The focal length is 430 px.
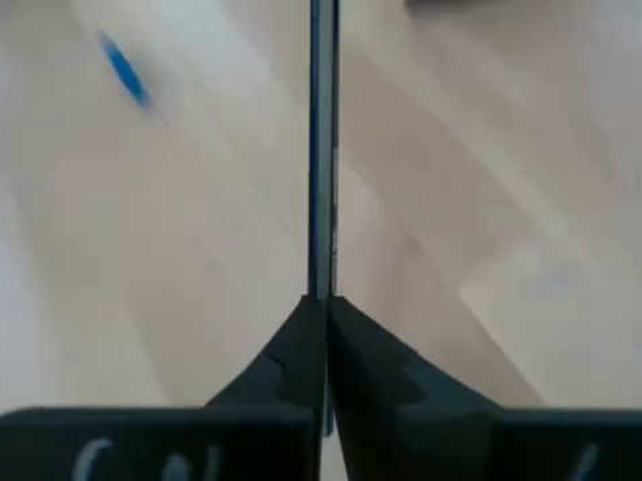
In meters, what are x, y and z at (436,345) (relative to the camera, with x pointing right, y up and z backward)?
(0.048, -0.044, -0.187)

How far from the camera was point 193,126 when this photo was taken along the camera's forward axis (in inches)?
10.30

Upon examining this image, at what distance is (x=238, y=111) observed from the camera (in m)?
0.26

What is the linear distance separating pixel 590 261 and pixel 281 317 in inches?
5.27

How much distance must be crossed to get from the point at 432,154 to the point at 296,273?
0.294ft

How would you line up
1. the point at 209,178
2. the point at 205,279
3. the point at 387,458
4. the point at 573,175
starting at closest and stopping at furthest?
the point at 387,458 < the point at 573,175 < the point at 205,279 < the point at 209,178

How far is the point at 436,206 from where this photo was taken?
20.9 centimetres

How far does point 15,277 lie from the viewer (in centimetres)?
25.2

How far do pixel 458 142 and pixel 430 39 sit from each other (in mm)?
69

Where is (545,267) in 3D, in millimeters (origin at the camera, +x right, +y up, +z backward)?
(94, -12, -189)

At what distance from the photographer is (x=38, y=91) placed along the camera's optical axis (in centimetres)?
31.2

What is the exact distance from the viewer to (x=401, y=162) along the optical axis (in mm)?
221

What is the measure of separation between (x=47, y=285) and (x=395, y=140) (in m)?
0.22

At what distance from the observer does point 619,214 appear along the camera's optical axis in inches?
7.47

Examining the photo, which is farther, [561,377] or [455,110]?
[455,110]

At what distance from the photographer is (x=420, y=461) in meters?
0.05

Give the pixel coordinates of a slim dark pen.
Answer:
[323, 147]

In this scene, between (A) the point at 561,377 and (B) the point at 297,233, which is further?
(B) the point at 297,233
